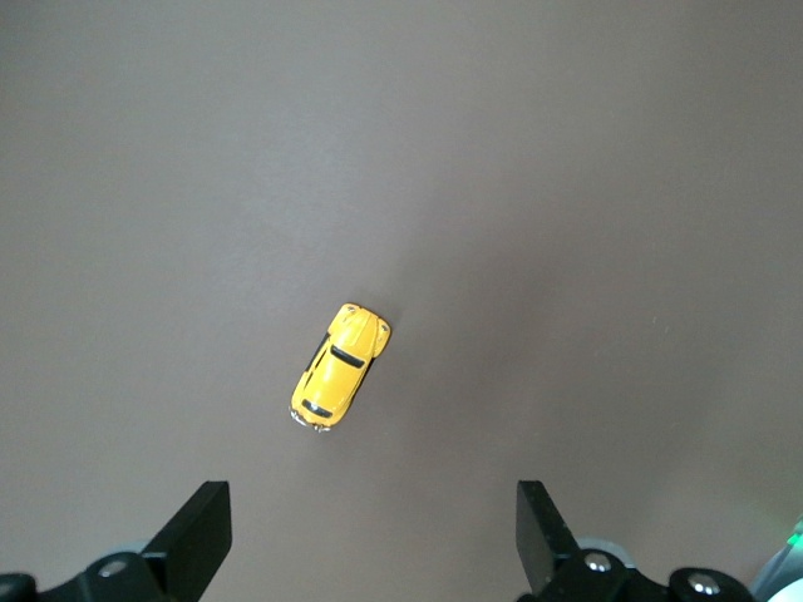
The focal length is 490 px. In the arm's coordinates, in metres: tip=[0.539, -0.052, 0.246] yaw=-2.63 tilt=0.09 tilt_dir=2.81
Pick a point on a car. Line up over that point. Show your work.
Car: pixel (339, 368)
Spot straight below the gripper: (374, 337)
Gap right in the picture ≈ -0.028 m
Gap up in the picture ≈ -0.022 m
Picture right, in the arm's axes = (cos(yaw), sin(yaw)) = (cos(-2.63), sin(-2.63)) = (-0.872, -0.490)
Picture up, in the arm's axes = (-sin(yaw), cos(yaw)) = (0.490, -0.872)
Move = gap right · picture right + gap up · picture up = -0.028 · (-0.872, -0.490) + (-0.022) · (0.490, -0.872) = (0.014, 0.033) m
New position = tip + move = (0.539, -0.052) + (0.014, 0.033) = (0.553, -0.019) m
Length of the move = √(0.014² + 0.033²) = 0.036 m
Lined up to begin with (within 0.02 m)? 0.036 ≥ 0.02, so no
